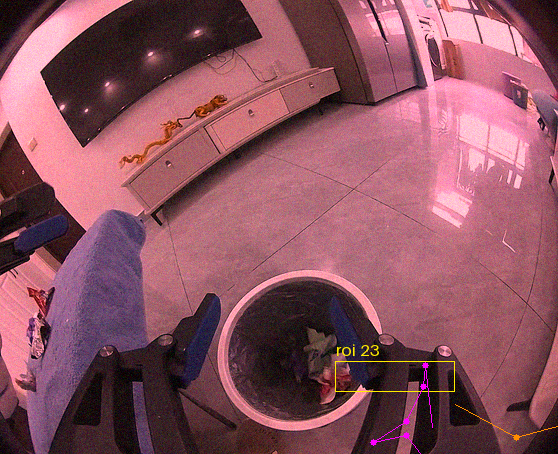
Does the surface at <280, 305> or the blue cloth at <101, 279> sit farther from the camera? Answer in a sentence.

Depth comparison of the surface at <280, 305> and the blue cloth at <101, 279>: the farther is the surface at <280, 305>.

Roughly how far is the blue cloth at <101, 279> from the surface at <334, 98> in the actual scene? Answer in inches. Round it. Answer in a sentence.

As the crow flies, the blue cloth at <101, 279> to the surface at <334, 98> is 85 in.

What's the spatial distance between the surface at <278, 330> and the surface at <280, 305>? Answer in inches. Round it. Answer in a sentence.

In the real scene, the surface at <278, 330> and the surface at <280, 305> are separated by 3 in, point to point.

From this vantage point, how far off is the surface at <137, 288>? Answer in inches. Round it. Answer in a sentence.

The surface at <137, 288> has a depth from the camera of 14 in.

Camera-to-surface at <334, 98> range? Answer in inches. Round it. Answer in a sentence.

In camera coordinates, the surface at <334, 98> has a depth of 64 in.

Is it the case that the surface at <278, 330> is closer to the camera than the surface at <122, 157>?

yes

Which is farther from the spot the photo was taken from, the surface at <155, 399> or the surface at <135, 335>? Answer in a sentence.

As for the surface at <155, 399> and the surface at <135, 335>, the farther away is the surface at <135, 335>.

